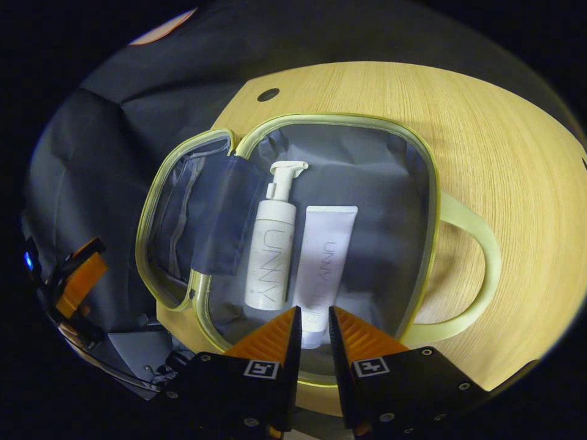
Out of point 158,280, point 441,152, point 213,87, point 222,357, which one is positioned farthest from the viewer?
point 213,87

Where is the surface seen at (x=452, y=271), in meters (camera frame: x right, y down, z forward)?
(0.170, 0.062, 0.155)

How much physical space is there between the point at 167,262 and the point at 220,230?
6.96 inches

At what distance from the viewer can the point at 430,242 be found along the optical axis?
113 mm

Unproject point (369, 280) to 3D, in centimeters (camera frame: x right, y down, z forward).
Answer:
(7.6, 6.9, 18.0)

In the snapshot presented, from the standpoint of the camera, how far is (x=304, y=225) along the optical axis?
0.222 m

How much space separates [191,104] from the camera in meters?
0.412

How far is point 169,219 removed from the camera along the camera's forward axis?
306 millimetres

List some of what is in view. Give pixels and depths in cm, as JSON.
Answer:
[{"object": "pump bottle", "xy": [270, 250], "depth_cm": 19.6}, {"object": "tube", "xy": [323, 263], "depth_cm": 19.4}]

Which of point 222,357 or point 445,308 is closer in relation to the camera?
point 222,357

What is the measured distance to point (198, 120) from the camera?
0.473 metres

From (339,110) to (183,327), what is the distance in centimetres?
52.5

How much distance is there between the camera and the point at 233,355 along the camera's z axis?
0.238 ft

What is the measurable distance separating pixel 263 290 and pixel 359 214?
0.442 ft

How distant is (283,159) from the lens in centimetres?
25.7

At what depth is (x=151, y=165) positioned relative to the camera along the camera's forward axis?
513 mm

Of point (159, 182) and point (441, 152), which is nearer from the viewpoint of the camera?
point (441, 152)
